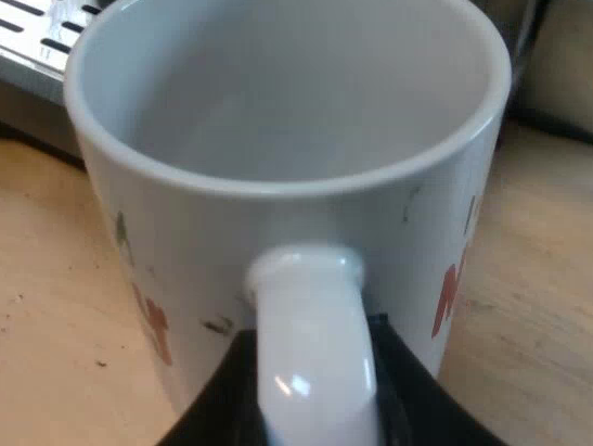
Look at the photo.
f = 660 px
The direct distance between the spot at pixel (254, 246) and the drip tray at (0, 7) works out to 315 mm.
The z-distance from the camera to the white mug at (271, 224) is 102 mm.
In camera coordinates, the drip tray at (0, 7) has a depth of 356 mm.
